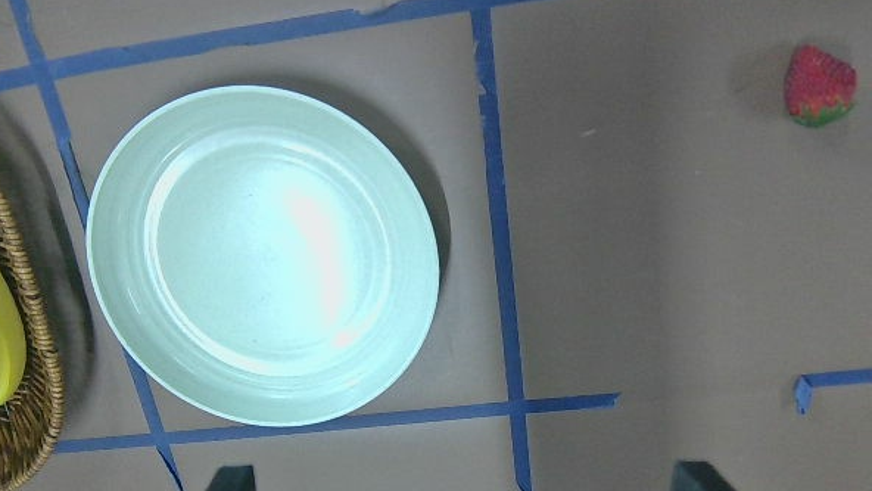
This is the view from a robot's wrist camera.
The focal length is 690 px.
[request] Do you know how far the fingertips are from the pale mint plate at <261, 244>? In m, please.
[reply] 0.266
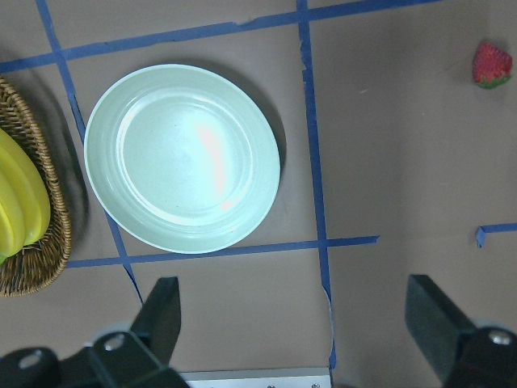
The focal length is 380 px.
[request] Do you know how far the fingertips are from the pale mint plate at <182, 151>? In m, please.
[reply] 0.262
